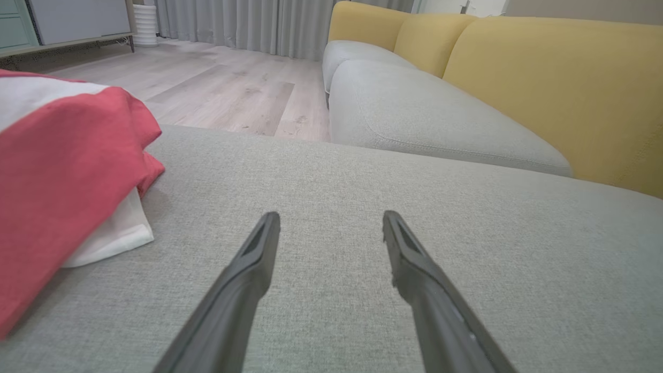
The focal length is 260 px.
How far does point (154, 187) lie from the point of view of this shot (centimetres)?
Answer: It's about 23.5 centimetres away.
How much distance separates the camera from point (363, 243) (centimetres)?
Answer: The depth is 20.9 centimetres.
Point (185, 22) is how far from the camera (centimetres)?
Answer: 315.2 centimetres.
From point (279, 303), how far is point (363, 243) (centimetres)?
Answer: I get 8.2 centimetres.
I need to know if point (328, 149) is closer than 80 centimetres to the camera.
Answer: Yes.
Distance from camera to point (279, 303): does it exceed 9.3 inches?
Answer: No.
